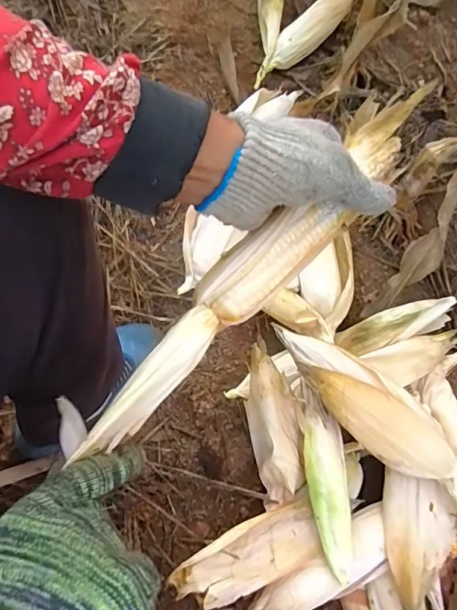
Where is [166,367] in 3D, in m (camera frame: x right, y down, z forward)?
(-0.041, 0.042, 0.300)

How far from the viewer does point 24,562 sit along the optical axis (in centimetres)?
21.9

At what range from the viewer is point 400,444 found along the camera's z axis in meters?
0.547

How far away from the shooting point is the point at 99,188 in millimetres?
248

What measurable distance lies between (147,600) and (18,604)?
61 mm

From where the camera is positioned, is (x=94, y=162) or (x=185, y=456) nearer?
(x=94, y=162)

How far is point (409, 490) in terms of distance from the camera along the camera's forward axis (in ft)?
1.921

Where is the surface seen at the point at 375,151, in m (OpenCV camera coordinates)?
(0.109, -0.113, 0.330)

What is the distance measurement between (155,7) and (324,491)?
2.924ft

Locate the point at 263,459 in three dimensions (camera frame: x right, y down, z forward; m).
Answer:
(0.044, 0.197, 0.573)

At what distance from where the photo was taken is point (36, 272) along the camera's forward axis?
11.21 inches

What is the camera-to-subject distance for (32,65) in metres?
0.209

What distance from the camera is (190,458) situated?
66.9 centimetres

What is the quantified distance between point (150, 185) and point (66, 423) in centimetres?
17.6

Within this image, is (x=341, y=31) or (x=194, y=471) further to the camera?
(x=341, y=31)

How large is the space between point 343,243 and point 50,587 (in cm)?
57.9

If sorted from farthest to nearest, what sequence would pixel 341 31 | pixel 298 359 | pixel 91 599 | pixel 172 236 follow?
pixel 341 31 → pixel 172 236 → pixel 298 359 → pixel 91 599

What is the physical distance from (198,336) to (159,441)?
41.2cm

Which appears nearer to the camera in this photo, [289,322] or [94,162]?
[94,162]

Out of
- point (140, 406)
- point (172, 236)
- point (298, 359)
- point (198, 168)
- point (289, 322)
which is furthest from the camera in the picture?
point (172, 236)

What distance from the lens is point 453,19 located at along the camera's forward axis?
0.863 m

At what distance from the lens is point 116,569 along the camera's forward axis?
0.223 meters

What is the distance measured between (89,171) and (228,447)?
513 millimetres
